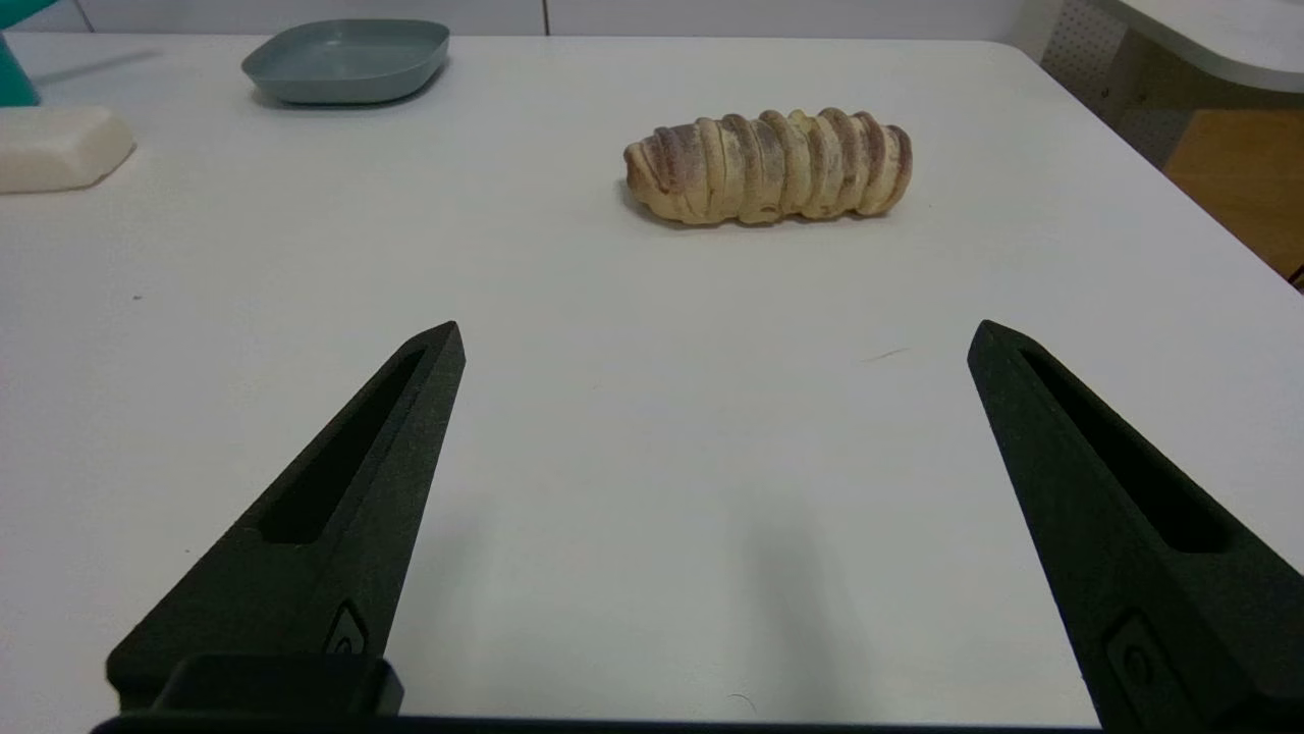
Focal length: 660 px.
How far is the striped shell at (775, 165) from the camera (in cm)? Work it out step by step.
Actual size ≈ 14.4 cm
Edges: (627, 176), (910, 156)
Apparent size = √((910 − 627)² + (176 − 156)²) = 284 px
Depth = focal length × actual size / apparent size = 660 × 14.4 / 284 = 33.5 cm
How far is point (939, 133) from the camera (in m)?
0.43
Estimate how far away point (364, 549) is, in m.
0.08
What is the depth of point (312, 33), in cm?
51.7
